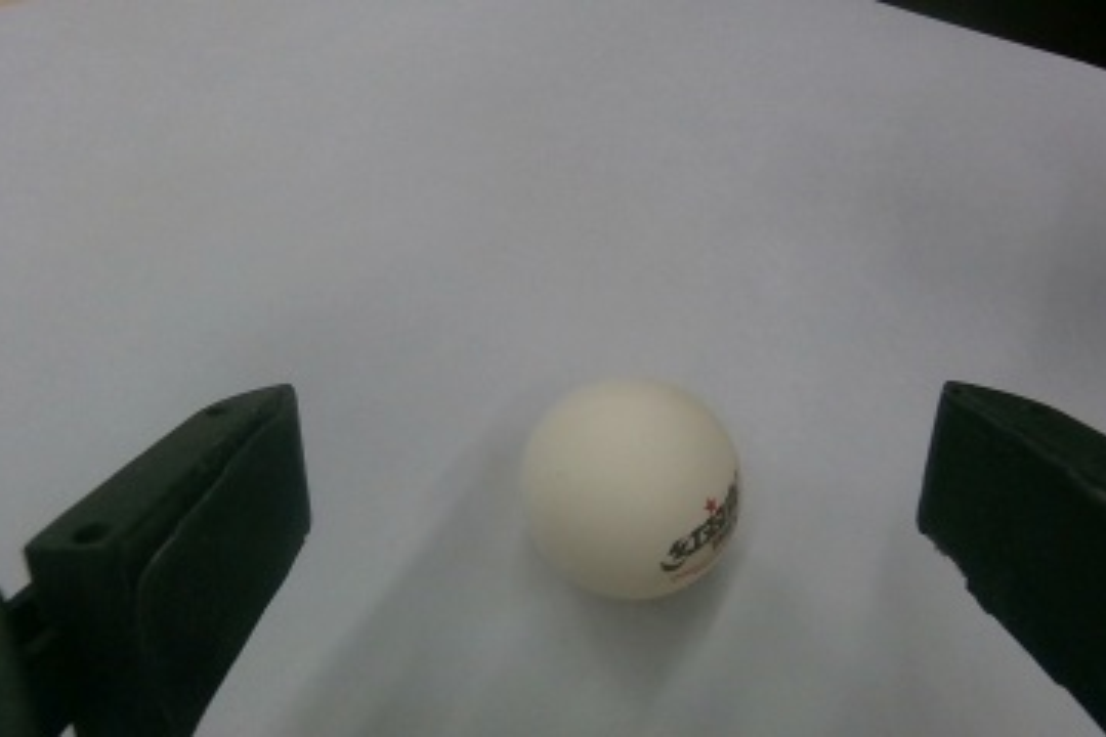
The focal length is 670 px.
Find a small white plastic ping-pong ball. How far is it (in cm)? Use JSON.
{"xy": [631, 459], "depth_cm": 10.7}
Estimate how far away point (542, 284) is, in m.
0.186
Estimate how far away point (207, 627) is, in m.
0.066
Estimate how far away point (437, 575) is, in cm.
13.1
